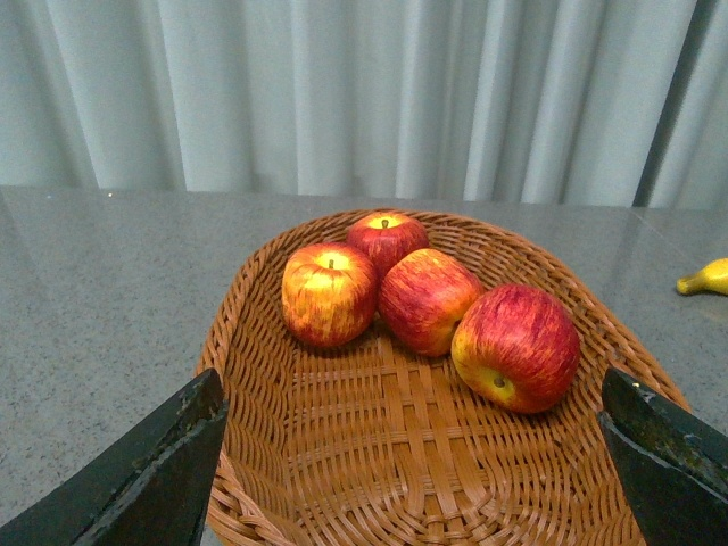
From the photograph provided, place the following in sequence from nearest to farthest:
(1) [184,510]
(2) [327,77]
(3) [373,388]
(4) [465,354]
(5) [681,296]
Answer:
(1) [184,510] → (4) [465,354] → (3) [373,388] → (5) [681,296] → (2) [327,77]

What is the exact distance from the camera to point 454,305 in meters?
0.284

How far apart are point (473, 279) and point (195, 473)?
9.53 inches

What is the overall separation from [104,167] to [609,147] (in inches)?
28.03

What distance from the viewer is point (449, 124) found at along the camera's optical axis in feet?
2.099

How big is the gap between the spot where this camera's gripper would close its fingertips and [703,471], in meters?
0.055

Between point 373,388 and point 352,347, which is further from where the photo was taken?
point 352,347

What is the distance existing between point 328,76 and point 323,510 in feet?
1.712

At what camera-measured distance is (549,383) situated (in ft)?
0.778

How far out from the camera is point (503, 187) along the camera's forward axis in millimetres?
674

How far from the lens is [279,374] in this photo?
29.1 centimetres

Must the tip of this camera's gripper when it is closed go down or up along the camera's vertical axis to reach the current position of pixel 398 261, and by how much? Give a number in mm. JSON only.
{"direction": "up", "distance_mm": 35}

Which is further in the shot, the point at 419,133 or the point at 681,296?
the point at 419,133

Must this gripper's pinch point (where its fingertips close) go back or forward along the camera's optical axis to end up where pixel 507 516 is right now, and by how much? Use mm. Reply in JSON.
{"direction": "forward", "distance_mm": 115}

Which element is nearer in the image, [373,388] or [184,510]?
[184,510]

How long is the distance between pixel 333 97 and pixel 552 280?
15.74 inches

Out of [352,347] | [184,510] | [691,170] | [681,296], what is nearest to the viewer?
[184,510]

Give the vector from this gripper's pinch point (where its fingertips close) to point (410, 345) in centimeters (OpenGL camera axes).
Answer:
(2.2, -2.3, -20.6)

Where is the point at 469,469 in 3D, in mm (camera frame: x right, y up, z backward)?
(56, -101, -240)

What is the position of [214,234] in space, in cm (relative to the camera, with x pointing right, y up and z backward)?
(-17.4, 5.2, -52.9)

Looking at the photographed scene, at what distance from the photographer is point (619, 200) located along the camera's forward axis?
642mm

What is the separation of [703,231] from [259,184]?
61.3 cm

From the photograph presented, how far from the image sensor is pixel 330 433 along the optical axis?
0.260 metres

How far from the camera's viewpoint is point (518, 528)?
21.2cm

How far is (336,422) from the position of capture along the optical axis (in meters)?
0.267

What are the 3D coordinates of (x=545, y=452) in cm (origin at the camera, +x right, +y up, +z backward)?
(10.1, -9.6, -25.0)

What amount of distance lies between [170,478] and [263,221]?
513mm
